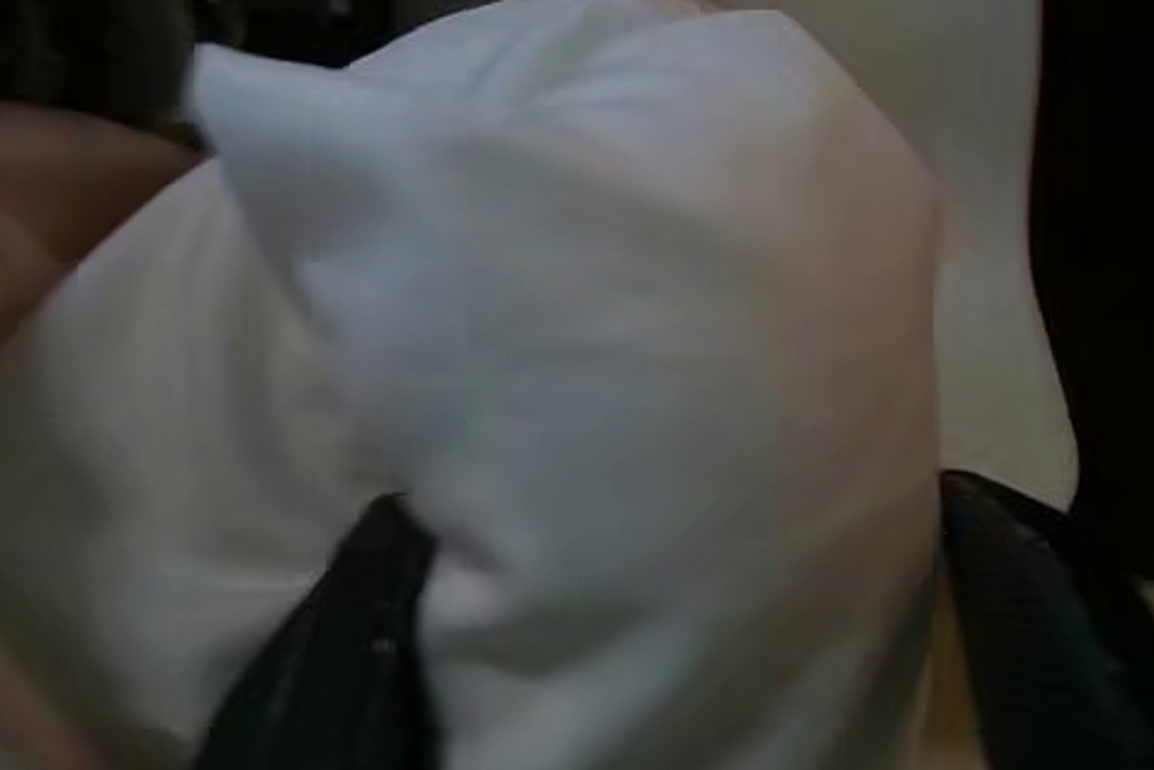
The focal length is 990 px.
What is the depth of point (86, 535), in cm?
10.0
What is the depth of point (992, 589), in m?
0.084
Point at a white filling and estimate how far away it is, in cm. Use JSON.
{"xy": [623, 406], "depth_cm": 7.2}
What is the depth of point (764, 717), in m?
0.082
